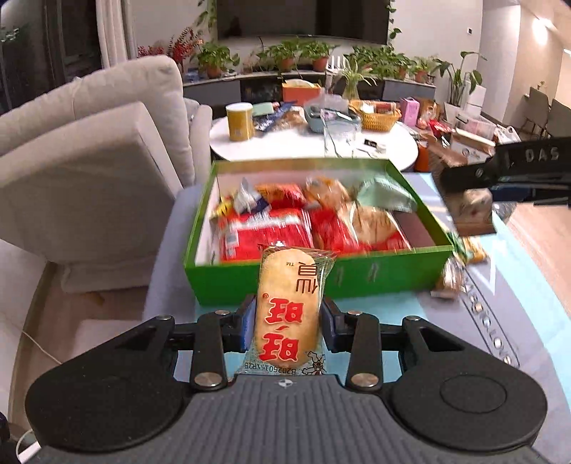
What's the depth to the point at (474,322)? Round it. around 10 in
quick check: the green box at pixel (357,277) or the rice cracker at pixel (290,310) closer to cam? the rice cracker
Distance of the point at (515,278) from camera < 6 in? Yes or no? no
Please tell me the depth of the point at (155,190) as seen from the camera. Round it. around 17 in
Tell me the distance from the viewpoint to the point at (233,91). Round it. around 77 in
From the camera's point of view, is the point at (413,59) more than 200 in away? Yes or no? no
